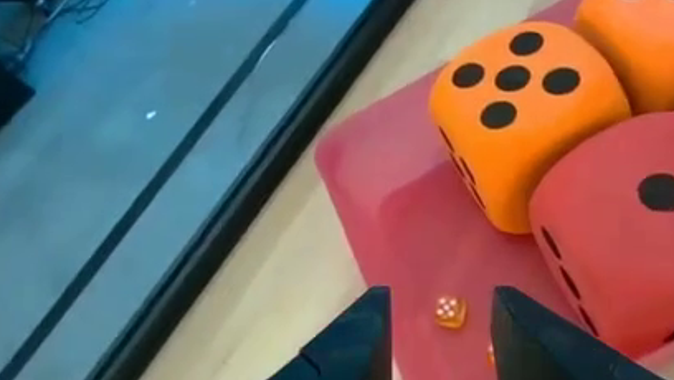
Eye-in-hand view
What distance is pixel (61, 40) from the camera at?
Answer: approx. 2.52 metres
What distance is pixel (63, 95) from the camera at?
Answer: approx. 2.26 metres
What distance is pixel (334, 90) from the camera at?
Answer: approx. 0.43 metres
What distance is pixel (207, 147) from the camera at?
Answer: approx. 1.73 metres
